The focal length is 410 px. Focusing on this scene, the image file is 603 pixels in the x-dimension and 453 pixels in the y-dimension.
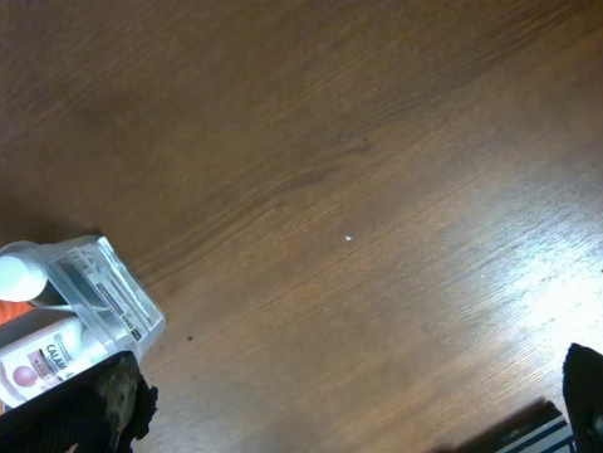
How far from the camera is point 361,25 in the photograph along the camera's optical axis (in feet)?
1.13

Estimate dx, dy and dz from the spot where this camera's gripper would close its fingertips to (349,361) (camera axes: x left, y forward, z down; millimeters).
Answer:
(-41, 307, 99)

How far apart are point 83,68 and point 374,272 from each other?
31.5 centimetres

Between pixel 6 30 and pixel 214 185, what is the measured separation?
0.704ft

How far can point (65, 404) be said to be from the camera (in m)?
0.07

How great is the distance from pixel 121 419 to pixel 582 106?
41.1cm

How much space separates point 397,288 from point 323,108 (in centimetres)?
18.0

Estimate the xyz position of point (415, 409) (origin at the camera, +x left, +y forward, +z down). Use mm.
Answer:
(-117, 407, 187)

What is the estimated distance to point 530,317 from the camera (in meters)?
0.38

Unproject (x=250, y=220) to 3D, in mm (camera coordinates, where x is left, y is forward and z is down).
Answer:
(46, 382, -5)

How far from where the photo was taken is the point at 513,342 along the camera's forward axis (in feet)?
1.27

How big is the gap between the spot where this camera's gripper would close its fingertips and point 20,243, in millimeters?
290

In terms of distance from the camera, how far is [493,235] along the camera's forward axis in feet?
1.21

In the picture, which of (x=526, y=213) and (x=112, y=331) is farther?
(x=526, y=213)

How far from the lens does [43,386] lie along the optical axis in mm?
389

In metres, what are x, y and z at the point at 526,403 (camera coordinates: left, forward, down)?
(-0.232, 0.398, 0.182)

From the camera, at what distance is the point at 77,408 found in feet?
0.24

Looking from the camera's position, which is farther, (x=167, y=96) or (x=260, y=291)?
(x=260, y=291)

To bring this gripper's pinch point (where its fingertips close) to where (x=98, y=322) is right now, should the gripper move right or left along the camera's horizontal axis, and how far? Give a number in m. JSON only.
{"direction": "left", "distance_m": 0.154}

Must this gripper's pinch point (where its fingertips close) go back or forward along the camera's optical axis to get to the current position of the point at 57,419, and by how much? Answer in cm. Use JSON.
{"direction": "back", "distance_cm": 2.5}

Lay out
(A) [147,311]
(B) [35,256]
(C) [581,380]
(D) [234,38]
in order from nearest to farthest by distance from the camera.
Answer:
(C) [581,380], (B) [35,256], (D) [234,38], (A) [147,311]

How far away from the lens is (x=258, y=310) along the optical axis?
0.40 meters

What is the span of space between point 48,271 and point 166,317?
13.0 centimetres

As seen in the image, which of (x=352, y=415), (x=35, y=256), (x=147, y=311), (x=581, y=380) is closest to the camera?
(x=581, y=380)

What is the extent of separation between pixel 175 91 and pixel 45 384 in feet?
0.95

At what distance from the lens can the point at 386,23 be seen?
13.46 inches

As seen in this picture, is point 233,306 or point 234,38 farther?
point 233,306
